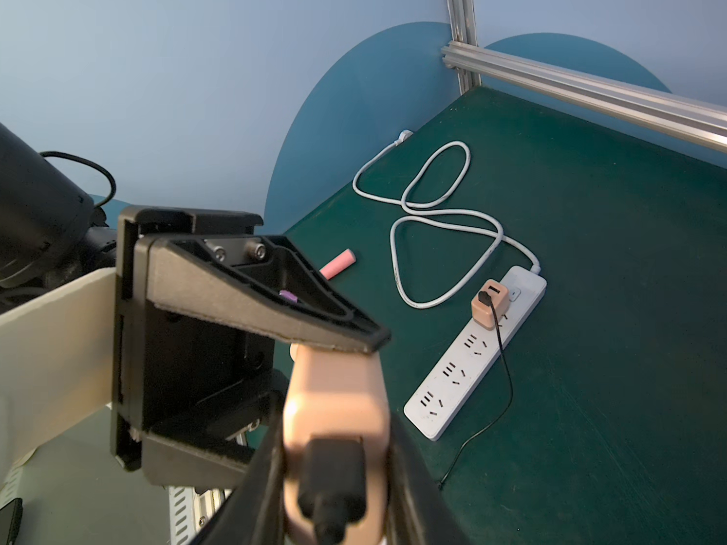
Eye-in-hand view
> Is it the point at (669,154) or the seated plug seen at (331,477) that's closer to the camera?
The seated plug seen at (331,477).
> Estimate the distance from the camera to the point at (542,3).
About 54.4 cm.
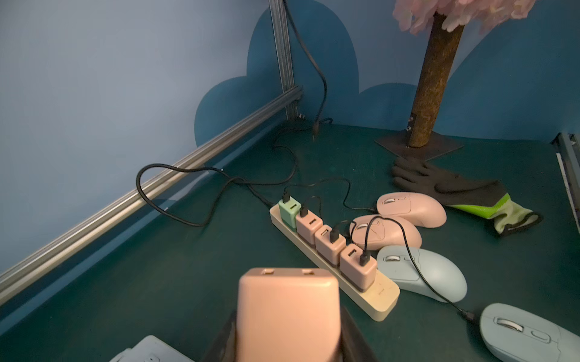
> Is it the point at (119,57) or the point at (453,299) that's closer to the camera?
The point at (453,299).
> Estimate the distance from the camera to the loose pink adapter seen at (287,297).
About 7.6 cm.
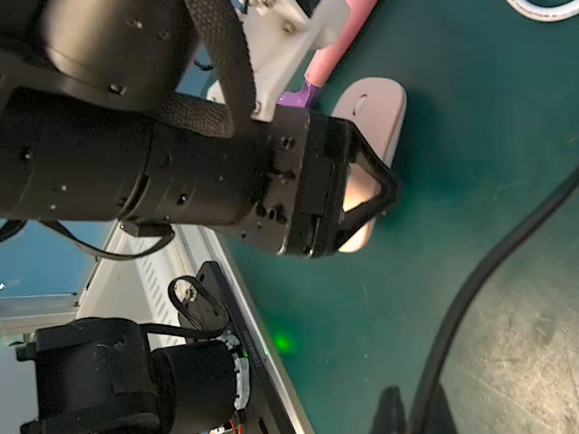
> Is it the point at (457,209) or the point at (62,375) that's closer to the camera?
The point at (457,209).
> Estimate the distance from the camera to the point at (16,392).
About 33.0 cm.
